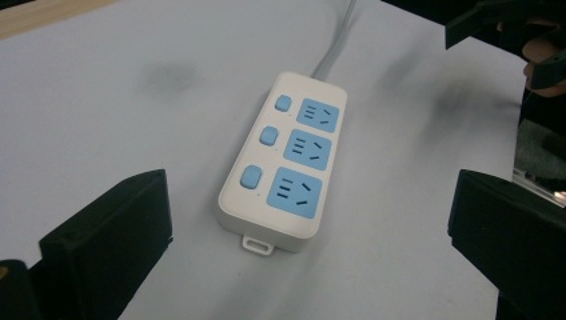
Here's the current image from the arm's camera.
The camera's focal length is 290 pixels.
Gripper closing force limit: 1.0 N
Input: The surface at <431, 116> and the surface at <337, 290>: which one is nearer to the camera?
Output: the surface at <337, 290>
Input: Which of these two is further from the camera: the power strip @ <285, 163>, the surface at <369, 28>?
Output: the surface at <369, 28>
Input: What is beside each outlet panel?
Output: A blue switch
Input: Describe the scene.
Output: A white power strip with three light blue outlet panels and three blue switches lies on a pale, smooth surface, its cord running off toward the top of the view. Dark gripper jaws show at the left and right edges, and other dark objects are partly visible at the upper right.
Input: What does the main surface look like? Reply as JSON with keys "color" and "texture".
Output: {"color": "light grey", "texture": "smooth"}
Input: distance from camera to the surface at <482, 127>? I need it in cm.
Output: approximately 32.9cm
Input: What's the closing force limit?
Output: 1.0 N
